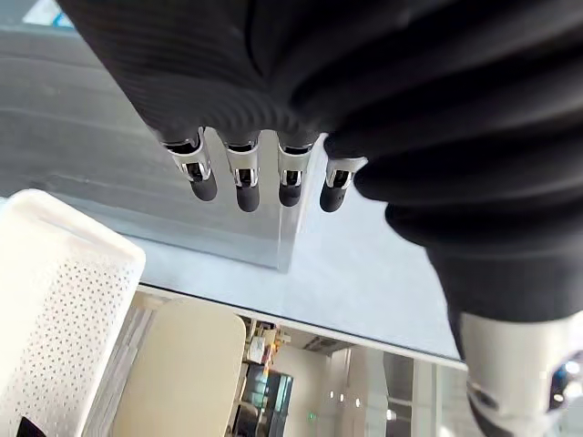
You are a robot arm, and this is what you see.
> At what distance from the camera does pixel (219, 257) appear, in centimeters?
Roughly 76.8 cm.
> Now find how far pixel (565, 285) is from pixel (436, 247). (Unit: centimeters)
Close to 3.0 cm.
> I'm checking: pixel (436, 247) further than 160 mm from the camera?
Nope
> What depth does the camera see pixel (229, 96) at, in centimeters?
Looks like 8.5 cm.
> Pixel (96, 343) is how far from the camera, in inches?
About 17.0 in from the camera.
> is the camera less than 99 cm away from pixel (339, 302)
Yep
